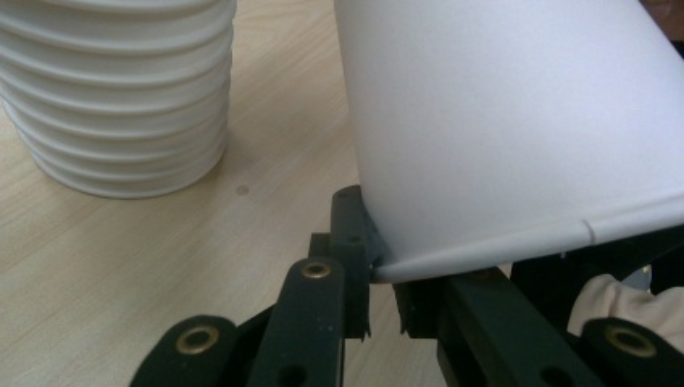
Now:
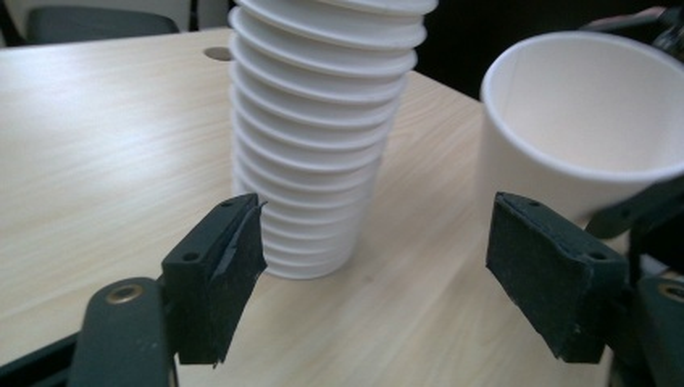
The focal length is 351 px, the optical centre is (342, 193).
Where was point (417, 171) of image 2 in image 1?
[312, 58]
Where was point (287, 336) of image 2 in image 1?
[120, 274]
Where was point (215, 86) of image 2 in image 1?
out of view
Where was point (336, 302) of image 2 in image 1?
[196, 222]
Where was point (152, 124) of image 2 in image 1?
out of view
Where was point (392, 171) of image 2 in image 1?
[281, 58]
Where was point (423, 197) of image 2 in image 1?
[319, 89]
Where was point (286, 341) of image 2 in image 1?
[117, 281]
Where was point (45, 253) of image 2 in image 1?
out of view
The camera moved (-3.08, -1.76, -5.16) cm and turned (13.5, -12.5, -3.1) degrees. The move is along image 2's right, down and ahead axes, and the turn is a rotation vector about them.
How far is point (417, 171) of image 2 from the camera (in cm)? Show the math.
Same point in image 1: (312, 58)
Lens distortion: small
With the camera's turn undone = (312, 58) rotated by (-13.5, 12.5, 3.1) degrees = (394, 147)
Disparity in y = 147 - 171 = -24 px
Pixels from centre = 147 - 193 = -46 px
Depth = (focal length * move down - pixels from centre * move ahead) / disparity = (351 * (-1.76) - (-46) * (-5.16)) / (-24) = (-617.76 - 237.36) / (-24) = -855.12 / (-24) = 35.6 cm
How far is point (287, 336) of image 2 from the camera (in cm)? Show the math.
Same point in image 1: (120, 274)
Lens distortion: small
With the camera's turn undone = (120, 274) rotated by (-13.5, 12.5, 3.1) degrees = (197, 343)
Disparity in x = 197 - 287 = -90 px
Pixels from centre = 197 - 342 = -145 px
Depth = (focal length * move right - pixels from centre * move ahead) / disparity = (351 * (-3.08) - (-145) * (-5.16)) / (-90) = (-1081.08 - 748.2) / (-90) = -1829.28 / (-90) = 20.3 cm
